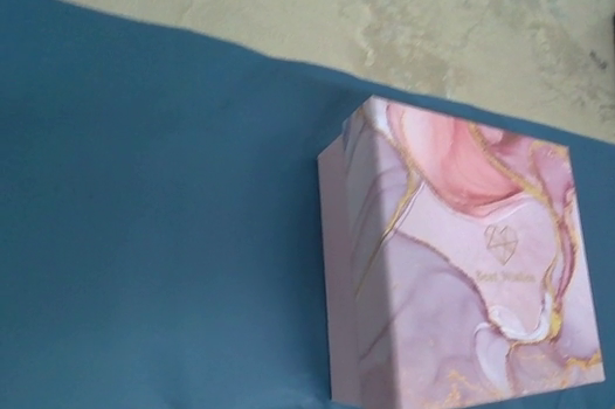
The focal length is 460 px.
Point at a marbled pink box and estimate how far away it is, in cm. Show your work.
Position in the image: (461, 296)
Edge pixels: (426, 111), (471, 405)
Apparent size = √((471 - 426)² + (405 - 111)²) = 297 px
Actual size ≈ 14.8 cm
Depth = focal length · actual size / apparent size = 460 · 14.8 / 297 = 22.9 cm
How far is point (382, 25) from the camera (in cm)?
32.9
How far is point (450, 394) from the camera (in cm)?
20.7
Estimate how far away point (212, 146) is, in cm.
24.6
